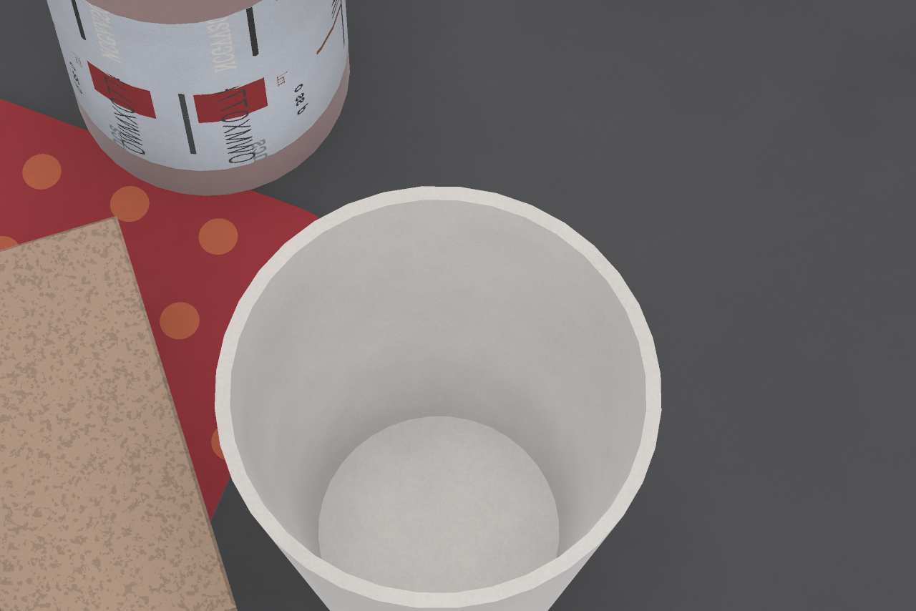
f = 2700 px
[request] Please give distance of point [689, 80] from point [132, 74]. Use millimeters.
[reply] Approx. 148 mm
[request] Farther one, point [218, 406] or point [443, 546]?
[reply] Point [443, 546]
[request] What's the range from the camera to point [132, 74] in millimeters?
[reply] Approx. 594 mm
[request] how far the cup near [438, 402] from point [748, 5]
Use millimeters.
[reply] Approx. 134 mm
[request] The cup near [438, 402]: less than 1100 mm from camera? Reply YES or NO.
[reply] YES
[request] If I'm looking through this camera, how far away is point [748, 5] in millimeters?
[reply] Approx. 674 mm
[request] Work out how far point [174, 126] is from the camera's viewpoint. Use millimeters.
[reply] Approx. 616 mm
